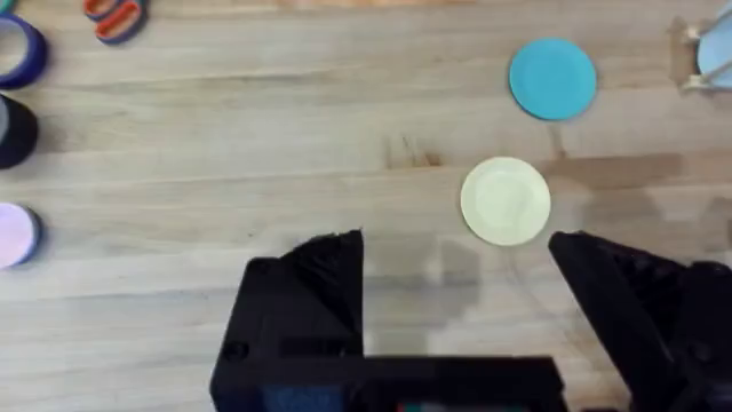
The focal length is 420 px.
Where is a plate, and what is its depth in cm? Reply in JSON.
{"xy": [504, 193], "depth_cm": 53.7}
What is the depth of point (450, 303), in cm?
52.2
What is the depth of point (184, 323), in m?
0.514
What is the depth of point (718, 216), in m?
0.541
